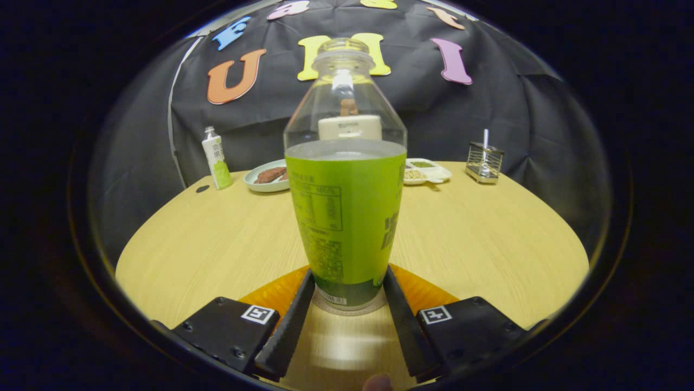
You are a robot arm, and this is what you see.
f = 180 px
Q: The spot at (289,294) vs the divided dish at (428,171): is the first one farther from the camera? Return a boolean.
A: false
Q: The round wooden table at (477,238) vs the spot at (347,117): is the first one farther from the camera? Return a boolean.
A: true
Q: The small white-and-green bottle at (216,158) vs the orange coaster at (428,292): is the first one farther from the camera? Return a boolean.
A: true
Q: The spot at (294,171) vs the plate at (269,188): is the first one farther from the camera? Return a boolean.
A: false
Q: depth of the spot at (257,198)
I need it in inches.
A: I'd say 13.1 in.
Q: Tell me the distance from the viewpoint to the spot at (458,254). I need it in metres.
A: 0.178 m from the camera.
